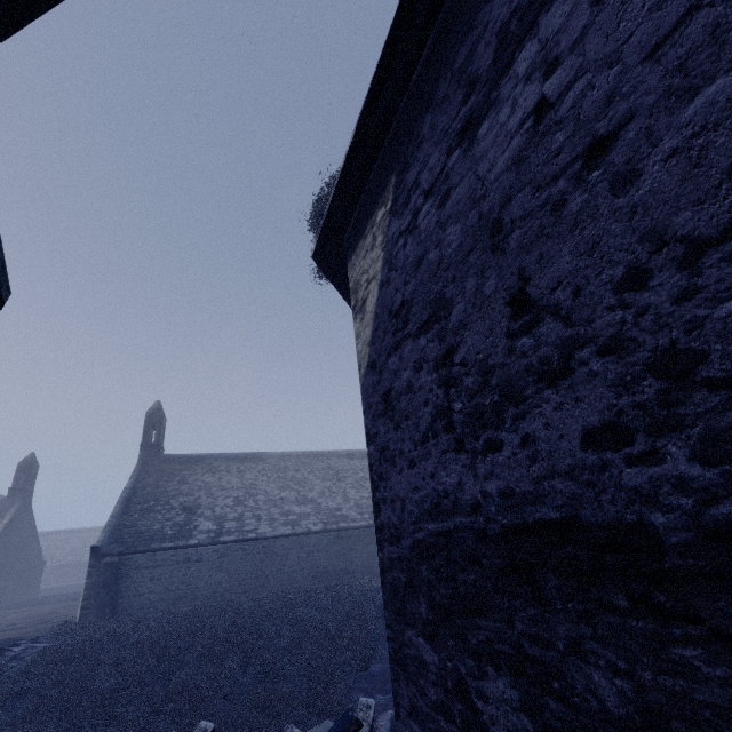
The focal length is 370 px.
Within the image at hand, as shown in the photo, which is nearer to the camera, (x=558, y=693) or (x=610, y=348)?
(x=610, y=348)

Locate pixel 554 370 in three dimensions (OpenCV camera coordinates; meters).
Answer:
(1.19, 0.03, 2.31)

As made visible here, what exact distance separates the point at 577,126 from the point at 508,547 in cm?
278

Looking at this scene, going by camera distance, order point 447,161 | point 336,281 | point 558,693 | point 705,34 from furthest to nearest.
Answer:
point 336,281 → point 447,161 → point 558,693 → point 705,34

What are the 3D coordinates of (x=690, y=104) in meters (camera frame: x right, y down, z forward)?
(1.52, -1.22, 1.71)

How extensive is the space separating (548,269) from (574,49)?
136cm

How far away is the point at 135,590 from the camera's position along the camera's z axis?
18.1m

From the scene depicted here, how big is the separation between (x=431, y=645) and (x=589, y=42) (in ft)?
15.4

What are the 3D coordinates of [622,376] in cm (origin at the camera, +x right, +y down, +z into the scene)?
(135, 6, 193)

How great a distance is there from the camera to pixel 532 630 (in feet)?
7.76

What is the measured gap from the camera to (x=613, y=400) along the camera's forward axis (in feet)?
6.46

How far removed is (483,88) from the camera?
3.12m

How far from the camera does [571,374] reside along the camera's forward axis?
2201 millimetres

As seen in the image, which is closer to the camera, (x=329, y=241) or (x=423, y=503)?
(x=423, y=503)

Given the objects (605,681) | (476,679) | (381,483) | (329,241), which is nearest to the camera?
(605,681)

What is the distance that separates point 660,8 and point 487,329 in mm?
1917

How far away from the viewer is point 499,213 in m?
2.85

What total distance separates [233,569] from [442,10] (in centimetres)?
2324

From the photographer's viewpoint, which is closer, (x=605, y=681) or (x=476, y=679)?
(x=605, y=681)

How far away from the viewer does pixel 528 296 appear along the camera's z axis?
2518 mm

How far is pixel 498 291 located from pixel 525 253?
13.3 inches

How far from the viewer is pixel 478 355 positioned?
2.97m

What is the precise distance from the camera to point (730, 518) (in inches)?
59.7
